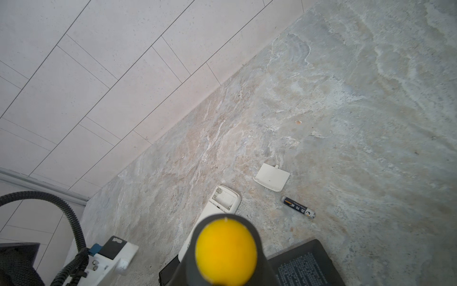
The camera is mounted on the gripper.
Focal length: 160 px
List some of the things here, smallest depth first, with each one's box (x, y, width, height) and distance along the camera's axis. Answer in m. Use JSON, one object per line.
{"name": "black AA battery", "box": [281, 196, 34, 22], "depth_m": 0.207}
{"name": "white plastic battery cover", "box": [253, 163, 37, 29], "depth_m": 0.254}

